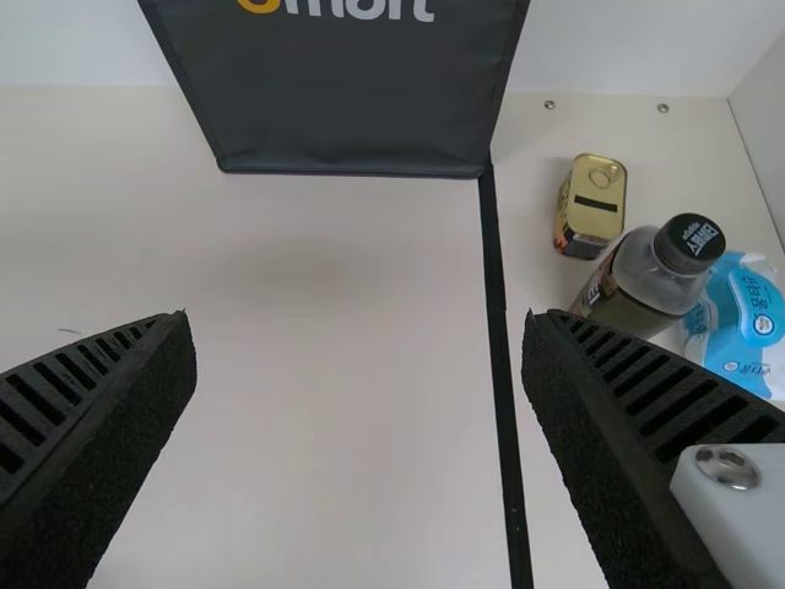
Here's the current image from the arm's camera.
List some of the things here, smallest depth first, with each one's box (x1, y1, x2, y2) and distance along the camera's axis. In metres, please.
1. plastic bottle: [570, 214, 726, 339]; 0.339 m
2. blue wet wipes pack: [682, 253, 785, 400]; 0.405 m
3. black fabric bag: [140, 0, 529, 177]; 0.432 m
4. gold tin can: [554, 153, 628, 260]; 0.471 m

